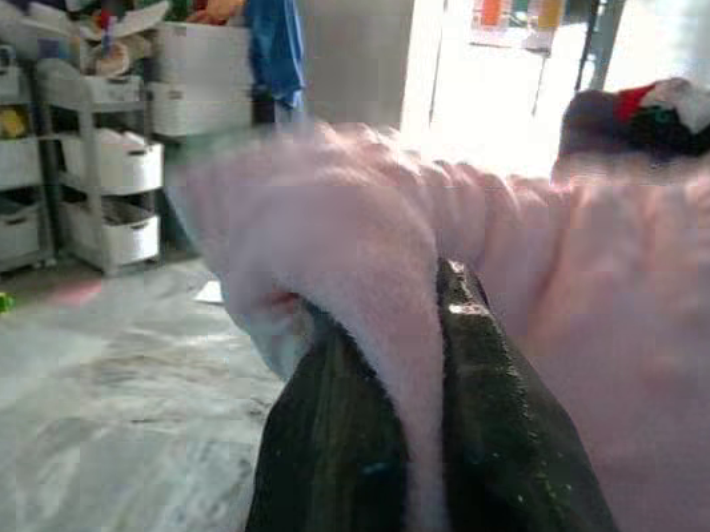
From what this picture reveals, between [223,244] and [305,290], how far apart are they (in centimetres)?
4.2

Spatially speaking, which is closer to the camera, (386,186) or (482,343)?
(482,343)

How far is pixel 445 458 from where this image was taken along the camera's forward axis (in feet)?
0.20

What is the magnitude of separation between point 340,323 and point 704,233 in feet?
0.35

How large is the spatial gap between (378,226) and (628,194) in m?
0.10

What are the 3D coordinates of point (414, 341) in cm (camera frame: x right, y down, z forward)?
(0.7, 0.9, 6.6)

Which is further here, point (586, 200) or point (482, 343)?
point (586, 200)

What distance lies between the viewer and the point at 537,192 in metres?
0.14

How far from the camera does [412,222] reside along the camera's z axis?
0.275 ft

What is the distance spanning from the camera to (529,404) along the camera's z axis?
62mm

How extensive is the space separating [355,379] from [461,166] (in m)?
0.08

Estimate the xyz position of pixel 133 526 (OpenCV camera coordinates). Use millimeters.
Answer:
(-448, 526, 1109)

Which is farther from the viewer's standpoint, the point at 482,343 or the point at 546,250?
the point at 546,250

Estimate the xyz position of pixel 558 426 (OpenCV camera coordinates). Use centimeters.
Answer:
(2.3, 1.8, 6.2)

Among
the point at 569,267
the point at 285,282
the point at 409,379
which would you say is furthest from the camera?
the point at 569,267

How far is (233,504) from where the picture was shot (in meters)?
1.17

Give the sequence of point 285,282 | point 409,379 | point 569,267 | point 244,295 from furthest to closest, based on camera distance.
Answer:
point 569,267, point 244,295, point 285,282, point 409,379

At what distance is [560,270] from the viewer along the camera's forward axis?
129mm

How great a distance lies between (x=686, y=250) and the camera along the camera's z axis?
0.416ft

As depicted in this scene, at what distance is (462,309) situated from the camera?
0.07 m

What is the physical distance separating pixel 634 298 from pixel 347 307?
8.1 cm

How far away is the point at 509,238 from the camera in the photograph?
0.412ft

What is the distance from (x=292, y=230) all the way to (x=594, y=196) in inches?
3.75
